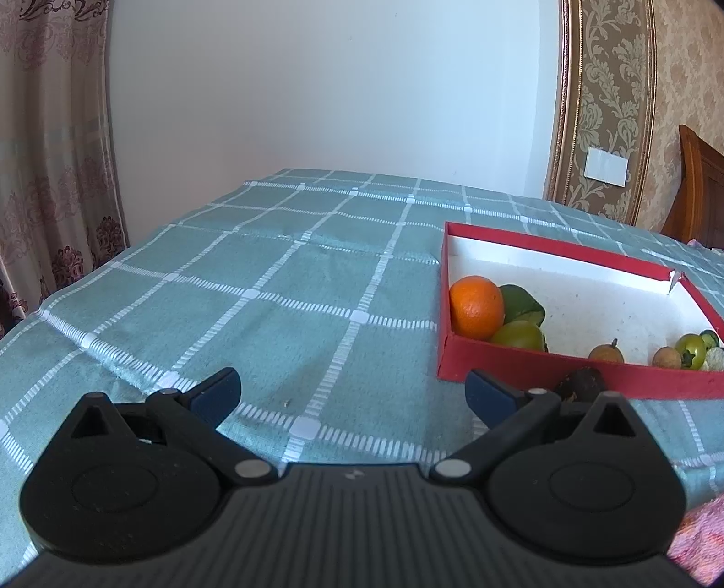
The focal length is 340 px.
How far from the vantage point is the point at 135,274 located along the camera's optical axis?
284mm

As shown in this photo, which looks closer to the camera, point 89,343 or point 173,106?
point 89,343

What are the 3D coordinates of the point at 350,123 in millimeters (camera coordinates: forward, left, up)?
(776, 28, 424)

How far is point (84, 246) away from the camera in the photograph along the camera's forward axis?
2.317 ft

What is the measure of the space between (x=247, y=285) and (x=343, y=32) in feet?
2.424

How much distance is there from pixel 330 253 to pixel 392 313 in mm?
108

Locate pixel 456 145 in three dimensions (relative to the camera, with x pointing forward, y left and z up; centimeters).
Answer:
(80.9, -24.8, 38.7)

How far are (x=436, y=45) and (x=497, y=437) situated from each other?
904mm

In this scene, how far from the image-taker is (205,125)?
748mm

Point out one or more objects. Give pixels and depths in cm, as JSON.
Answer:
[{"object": "desk", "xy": [280, 291], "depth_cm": 27.1}]

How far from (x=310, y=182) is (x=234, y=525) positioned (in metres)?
0.605

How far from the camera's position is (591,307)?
0.880 ft

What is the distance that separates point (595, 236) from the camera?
460mm

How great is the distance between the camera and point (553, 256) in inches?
12.58

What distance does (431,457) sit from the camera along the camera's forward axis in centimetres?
15.0

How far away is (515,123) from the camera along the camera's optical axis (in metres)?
0.777

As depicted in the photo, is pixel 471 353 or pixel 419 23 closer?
pixel 471 353

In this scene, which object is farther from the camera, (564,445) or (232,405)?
(232,405)
